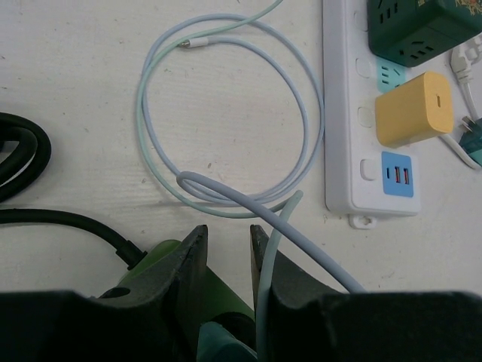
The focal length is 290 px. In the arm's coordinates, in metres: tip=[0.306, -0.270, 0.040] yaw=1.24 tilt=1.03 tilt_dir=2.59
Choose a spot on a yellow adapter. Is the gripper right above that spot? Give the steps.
Yellow adapter: at (416, 112)
Spot straight below the gripper: (207, 230)
Error right in the picture ≈ 0.127 m
Error up in the picture ≈ 0.079 m
Picture right, in the arm's axes = (cos(yaw), sin(yaw)) = (cos(1.24), sin(1.24)) = (0.325, 0.946)
Picture up, in the arm's axes = (-sin(yaw), cos(yaw)) = (-0.946, 0.325)
Move = error right × picture right + error up × picture up = 0.127 × (0.325, 0.946) + 0.079 × (-0.946, 0.325) = (-0.033, 0.146) m
New position = tip + move = (0.306, -0.270) + (-0.033, 0.146) = (0.273, -0.124) m
Length of the move = √((-0.033)² + 0.146²) = 0.150 m
Lined up (within 0.02 m)? 0.150 ≥ 0.02, so no
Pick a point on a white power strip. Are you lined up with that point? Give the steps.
White power strip: at (372, 179)
Spot straight below the gripper: (207, 230)
Error right in the picture ≈ 0.115 m
Error up in the picture ≈ 0.036 m
Picture right, in the arm's axes = (cos(yaw), sin(yaw)) = (cos(1.24), sin(1.24)) = (0.325, 0.946)
Picture up, in the arm's axes = (-sin(yaw), cos(yaw)) = (-0.946, 0.325)
Move = error right × picture right + error up × picture up = 0.115 × (0.325, 0.946) + 0.036 × (-0.946, 0.325) = (0.003, 0.120) m
New position = tip + move = (0.306, -0.270) + (0.003, 0.120) = (0.309, -0.150) m
Length of the move = √(0.003² + 0.120²) = 0.120 m
Lined up (within 0.02 m)? 0.120 ≥ 0.02, so no
